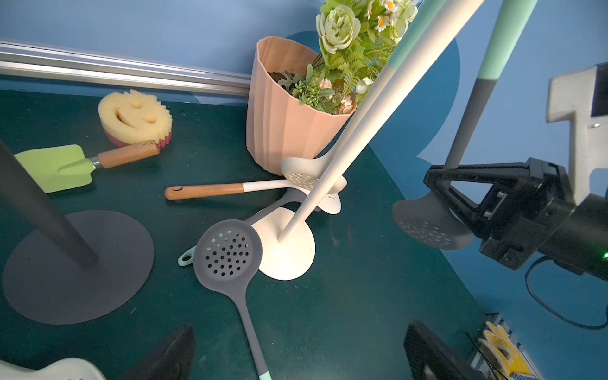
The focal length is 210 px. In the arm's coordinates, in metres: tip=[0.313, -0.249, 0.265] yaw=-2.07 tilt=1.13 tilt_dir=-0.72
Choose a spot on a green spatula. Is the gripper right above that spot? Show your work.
Green spatula: pixel (56, 167)
Where the gripper would land: (218, 353)
Gap right in the picture ≈ -0.260 m
Gap up in the picture ≈ 0.197 m
Picture right, in the arm's axes = (cos(yaw), sin(yaw)) = (cos(-2.07), sin(-2.07)) = (-0.479, -0.878)
Picture up, in the arm's axes = (-sin(yaw), cos(yaw)) = (0.878, -0.479)
Move = gap right * picture right + gap up * picture up = -0.260 * (-0.479, -0.878) + 0.197 * (0.878, -0.479) = (0.298, 0.134) m
Target = tip + move = (0.313, -0.249) + (0.298, 0.134) = (0.611, -0.115) m
Distance to move = sqrt(0.298^2 + 0.134^2) = 0.327 m
Lined up (within 0.02 m)? 0.327 >= 0.02, so no
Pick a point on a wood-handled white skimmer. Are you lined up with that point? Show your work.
Wood-handled white skimmer: pixel (230, 190)
Where the gripper would land: (218, 353)
Gap right in the picture ≈ -0.032 m, ignoring height (the point only appears right of the landing spot because of the viewpoint)
Gap up in the picture ≈ 0.217 m
Picture right, in the arm's axes = (cos(yaw), sin(yaw)) = (cos(-2.07), sin(-2.07)) = (-0.479, -0.878)
Picture up, in the arm's axes = (-sin(yaw), cos(yaw)) = (0.878, -0.479)
Move = gap right * picture right + gap up * picture up = -0.032 * (-0.479, -0.878) + 0.217 * (0.878, -0.479) = (0.206, -0.076) m
Target = tip + move = (0.313, -0.249) + (0.206, -0.076) = (0.519, -0.325) m
Distance to move = sqrt(0.206^2 + (-0.076)^2) = 0.220 m
Lined up (within 0.02 m)? 0.220 >= 0.02, so no
